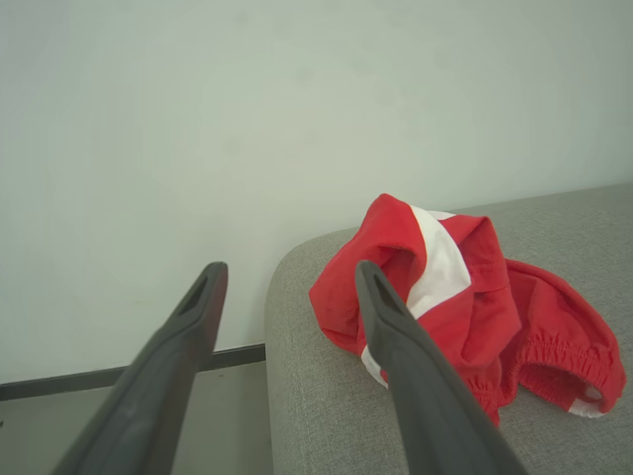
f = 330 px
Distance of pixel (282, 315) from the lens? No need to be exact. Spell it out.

thirty-six centimetres

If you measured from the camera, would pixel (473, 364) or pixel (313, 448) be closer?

pixel (473, 364)

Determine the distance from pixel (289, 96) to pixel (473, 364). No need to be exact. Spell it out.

thirty-six centimetres

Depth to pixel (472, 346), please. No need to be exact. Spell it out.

eighteen centimetres

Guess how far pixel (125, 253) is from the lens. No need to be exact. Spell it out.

fifty centimetres

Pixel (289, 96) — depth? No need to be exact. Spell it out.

forty-one centimetres

